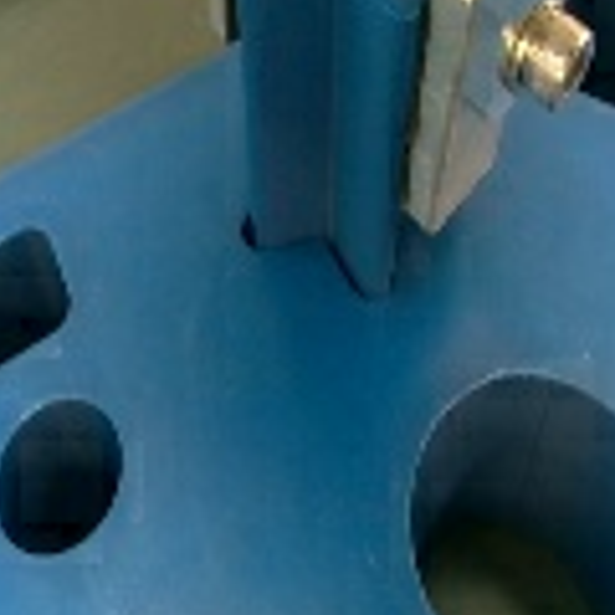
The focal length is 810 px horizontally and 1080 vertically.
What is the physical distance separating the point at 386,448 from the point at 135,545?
0.045 m

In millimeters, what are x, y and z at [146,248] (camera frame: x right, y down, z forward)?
(-33, -9, 164)

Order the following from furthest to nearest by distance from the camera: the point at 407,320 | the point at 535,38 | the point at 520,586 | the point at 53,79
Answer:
the point at 53,79 → the point at 520,586 → the point at 407,320 → the point at 535,38

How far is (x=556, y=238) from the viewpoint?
0.527ft

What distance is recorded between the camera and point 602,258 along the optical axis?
158mm

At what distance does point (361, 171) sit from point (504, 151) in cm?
5.0

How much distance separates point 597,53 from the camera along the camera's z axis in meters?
0.216

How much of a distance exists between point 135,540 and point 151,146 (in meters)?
0.069

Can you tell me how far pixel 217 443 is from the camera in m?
0.144

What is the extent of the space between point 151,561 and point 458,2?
0.271 feet

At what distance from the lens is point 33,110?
25.5 cm

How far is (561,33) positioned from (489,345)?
53 millimetres

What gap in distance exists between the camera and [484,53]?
0.366ft

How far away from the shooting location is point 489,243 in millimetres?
161

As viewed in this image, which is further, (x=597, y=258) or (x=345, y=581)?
(x=597, y=258)

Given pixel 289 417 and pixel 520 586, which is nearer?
pixel 289 417

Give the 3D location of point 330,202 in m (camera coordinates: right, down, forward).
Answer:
(0.004, -0.015, 0.151)

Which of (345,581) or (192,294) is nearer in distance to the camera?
(345,581)

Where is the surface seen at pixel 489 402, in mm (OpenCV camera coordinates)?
(34, 13, 151)

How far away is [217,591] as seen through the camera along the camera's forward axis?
0.434 feet

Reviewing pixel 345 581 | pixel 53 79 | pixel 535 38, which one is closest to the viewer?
pixel 535 38

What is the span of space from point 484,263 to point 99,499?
87mm

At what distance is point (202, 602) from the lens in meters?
0.132
